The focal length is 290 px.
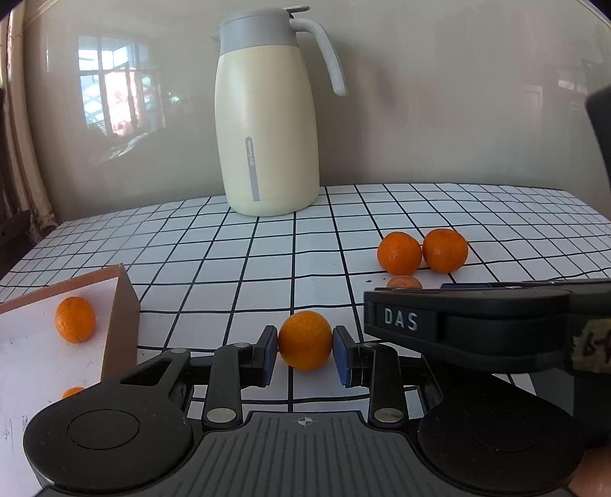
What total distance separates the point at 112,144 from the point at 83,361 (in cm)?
45.0

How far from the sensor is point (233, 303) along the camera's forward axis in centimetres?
22.9

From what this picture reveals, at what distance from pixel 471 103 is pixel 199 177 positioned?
517mm

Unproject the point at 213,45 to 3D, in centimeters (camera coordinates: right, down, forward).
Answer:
(-15.2, -35.9, 34.9)

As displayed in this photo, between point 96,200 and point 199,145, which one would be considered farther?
point 96,200

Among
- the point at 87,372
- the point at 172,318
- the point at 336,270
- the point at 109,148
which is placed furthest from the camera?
the point at 109,148

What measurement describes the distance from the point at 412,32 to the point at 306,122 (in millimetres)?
276

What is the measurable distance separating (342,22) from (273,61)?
194 millimetres

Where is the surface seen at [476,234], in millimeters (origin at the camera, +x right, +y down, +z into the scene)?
(203, -35, 296)

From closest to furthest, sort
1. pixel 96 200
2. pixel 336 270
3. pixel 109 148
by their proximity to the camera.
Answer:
pixel 336 270 < pixel 109 148 < pixel 96 200

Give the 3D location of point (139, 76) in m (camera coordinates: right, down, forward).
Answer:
(-0.295, -0.335, 0.364)

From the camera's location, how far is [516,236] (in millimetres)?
288

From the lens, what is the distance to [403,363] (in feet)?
0.305

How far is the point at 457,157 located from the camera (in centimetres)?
45.1

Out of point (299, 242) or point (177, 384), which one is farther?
point (299, 242)

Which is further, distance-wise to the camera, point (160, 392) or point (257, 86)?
point (257, 86)

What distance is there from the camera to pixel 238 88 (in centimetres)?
28.2

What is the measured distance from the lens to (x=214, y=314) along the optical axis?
21.9 cm

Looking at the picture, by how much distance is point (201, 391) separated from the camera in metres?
0.152

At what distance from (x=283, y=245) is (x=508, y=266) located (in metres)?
0.240

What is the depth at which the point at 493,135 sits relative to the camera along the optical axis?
42.3cm

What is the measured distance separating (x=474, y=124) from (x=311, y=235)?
0.394 meters

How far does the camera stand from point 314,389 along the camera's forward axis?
0.158 meters
